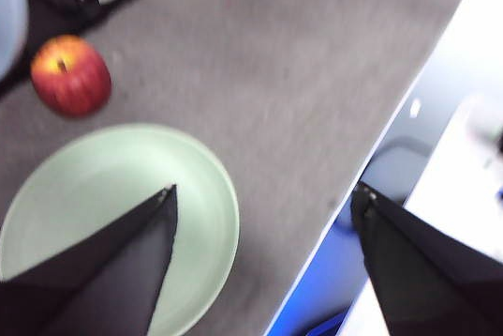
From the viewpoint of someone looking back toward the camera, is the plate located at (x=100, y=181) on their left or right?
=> right
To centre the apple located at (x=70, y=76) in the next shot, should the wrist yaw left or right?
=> left
